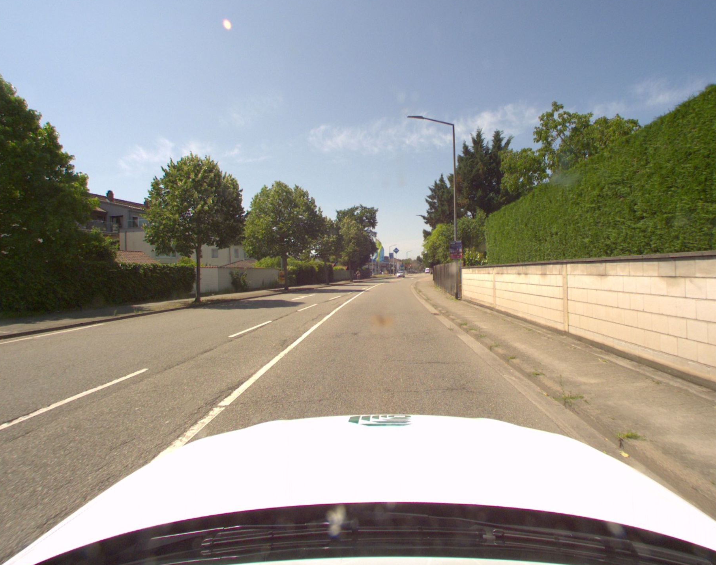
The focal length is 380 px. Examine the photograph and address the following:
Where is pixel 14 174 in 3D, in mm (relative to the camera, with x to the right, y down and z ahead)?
(-12682, -3981, 14700)

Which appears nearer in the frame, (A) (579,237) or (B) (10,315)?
(A) (579,237)

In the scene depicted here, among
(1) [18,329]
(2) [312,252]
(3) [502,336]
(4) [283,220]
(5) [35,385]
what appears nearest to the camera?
(5) [35,385]

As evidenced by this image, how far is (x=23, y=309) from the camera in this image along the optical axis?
14.9 metres

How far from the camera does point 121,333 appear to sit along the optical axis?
10267mm

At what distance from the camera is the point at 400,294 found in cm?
2504

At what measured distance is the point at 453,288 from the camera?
2056cm

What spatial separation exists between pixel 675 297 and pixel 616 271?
1.26 meters

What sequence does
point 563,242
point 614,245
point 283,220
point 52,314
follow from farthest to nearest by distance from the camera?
point 283,220 → point 52,314 → point 563,242 → point 614,245

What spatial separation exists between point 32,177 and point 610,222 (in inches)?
809

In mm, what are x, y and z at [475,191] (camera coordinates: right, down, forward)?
(11713, -8912, 36953)

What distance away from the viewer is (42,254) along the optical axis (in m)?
15.8

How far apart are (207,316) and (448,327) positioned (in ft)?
28.4

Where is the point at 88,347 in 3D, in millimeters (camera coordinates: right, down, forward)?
(-5720, 1352, 8485)

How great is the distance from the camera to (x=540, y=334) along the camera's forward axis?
794 cm

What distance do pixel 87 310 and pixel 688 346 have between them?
64.0ft

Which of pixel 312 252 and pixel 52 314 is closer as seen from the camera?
pixel 52 314

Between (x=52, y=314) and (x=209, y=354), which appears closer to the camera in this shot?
(x=209, y=354)

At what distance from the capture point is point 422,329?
392 inches

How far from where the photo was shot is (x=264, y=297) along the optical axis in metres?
23.5

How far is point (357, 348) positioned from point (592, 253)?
531cm

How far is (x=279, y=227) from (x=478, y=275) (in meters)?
17.7

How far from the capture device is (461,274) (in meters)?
17.9
